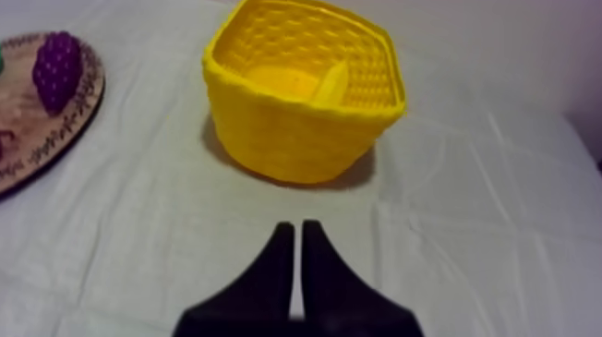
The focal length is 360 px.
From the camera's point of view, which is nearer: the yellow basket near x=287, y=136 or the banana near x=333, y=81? yellow basket
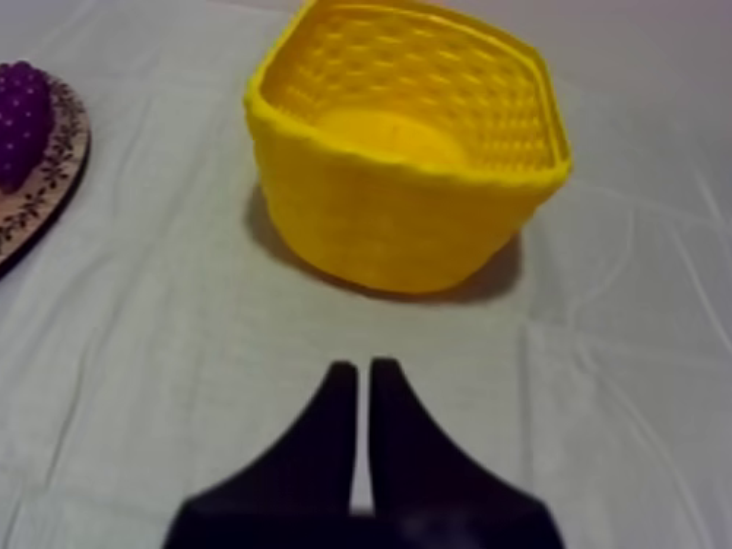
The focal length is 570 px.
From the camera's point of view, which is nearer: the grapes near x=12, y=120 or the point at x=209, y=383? point at x=209, y=383
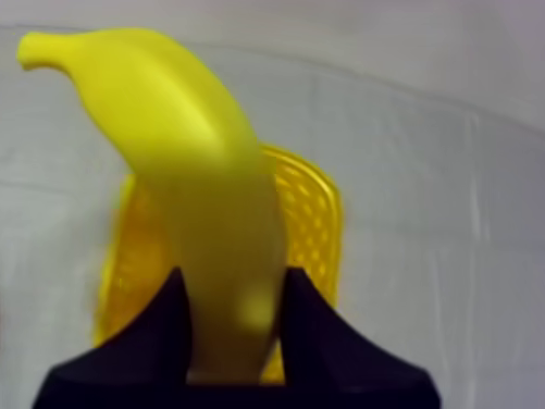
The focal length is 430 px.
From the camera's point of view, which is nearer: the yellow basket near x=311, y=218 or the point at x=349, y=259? yellow basket near x=311, y=218
